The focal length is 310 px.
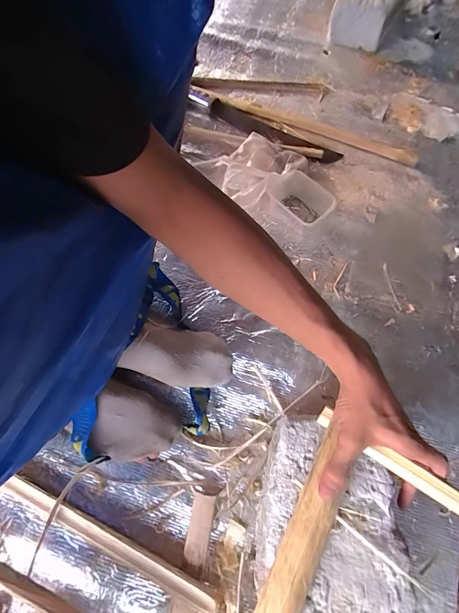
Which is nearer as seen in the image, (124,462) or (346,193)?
(124,462)

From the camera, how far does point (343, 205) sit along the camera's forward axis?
0.570m

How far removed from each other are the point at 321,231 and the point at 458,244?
234 mm

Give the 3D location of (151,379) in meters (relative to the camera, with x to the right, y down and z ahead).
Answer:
(-0.116, 0.108, 0.463)

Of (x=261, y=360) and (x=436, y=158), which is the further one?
(x=436, y=158)

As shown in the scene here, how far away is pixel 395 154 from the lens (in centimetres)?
59.7

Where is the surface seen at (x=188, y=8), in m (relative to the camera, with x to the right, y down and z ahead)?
(-0.030, -0.216, 0.227)

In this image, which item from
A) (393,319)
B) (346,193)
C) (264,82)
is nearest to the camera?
(393,319)

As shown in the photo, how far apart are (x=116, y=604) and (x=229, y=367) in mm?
301

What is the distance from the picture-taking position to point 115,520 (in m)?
0.392

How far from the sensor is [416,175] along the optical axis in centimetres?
58.1

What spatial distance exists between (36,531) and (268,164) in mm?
643

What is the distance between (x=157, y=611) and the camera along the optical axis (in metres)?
0.363

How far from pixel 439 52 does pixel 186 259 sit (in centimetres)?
83.2

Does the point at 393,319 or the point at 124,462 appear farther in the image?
the point at 393,319

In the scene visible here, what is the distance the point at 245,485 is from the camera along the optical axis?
411 mm

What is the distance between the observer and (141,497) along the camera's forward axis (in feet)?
1.329

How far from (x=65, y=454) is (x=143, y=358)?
0.567 feet

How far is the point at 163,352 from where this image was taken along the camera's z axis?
41.0 centimetres

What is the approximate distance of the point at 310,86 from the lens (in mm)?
662

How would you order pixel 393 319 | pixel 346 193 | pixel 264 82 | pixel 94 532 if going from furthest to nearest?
pixel 264 82 > pixel 346 193 > pixel 393 319 > pixel 94 532

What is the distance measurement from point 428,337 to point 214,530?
40.3cm

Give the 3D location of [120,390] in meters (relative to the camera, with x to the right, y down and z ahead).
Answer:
(-0.147, 0.113, 0.420)
